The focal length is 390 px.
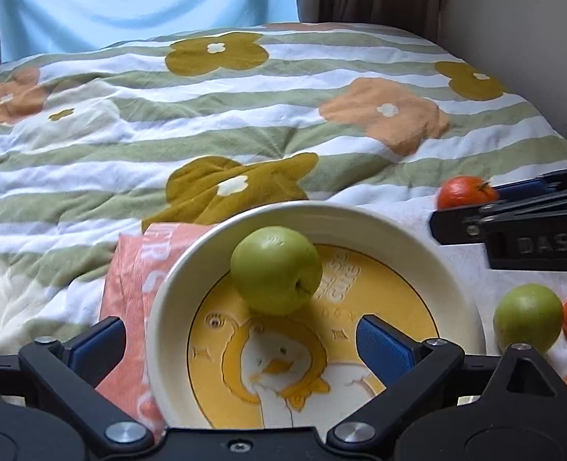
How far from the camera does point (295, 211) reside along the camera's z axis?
27.6 cm

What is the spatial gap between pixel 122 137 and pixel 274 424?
66.0 cm

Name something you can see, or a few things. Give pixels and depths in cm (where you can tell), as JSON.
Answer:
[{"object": "quilt", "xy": [145, 142], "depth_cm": 69.6}, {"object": "white cloth", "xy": [420, 215]}, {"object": "pink printed cloth", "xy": [127, 277], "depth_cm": 25.7}]

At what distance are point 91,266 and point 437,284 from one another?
446 mm

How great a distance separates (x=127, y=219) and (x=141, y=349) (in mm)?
395

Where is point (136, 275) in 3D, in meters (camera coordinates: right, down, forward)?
(-0.103, 0.032, 0.258)

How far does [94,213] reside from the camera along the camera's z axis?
0.576 meters

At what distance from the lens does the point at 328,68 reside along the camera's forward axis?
90.5 cm

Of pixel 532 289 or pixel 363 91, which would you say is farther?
pixel 363 91

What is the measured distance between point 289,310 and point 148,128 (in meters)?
0.618

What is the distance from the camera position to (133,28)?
1.204 meters

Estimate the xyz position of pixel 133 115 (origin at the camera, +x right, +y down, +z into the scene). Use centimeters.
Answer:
(-31.0, -24.2, 74.3)

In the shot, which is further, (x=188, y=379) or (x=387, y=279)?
(x=387, y=279)

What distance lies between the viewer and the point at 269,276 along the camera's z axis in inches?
8.67

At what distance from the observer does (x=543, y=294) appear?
217mm

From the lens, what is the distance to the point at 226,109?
76.8 centimetres

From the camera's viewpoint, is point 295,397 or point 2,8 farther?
point 2,8

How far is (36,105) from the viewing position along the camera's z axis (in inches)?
30.60
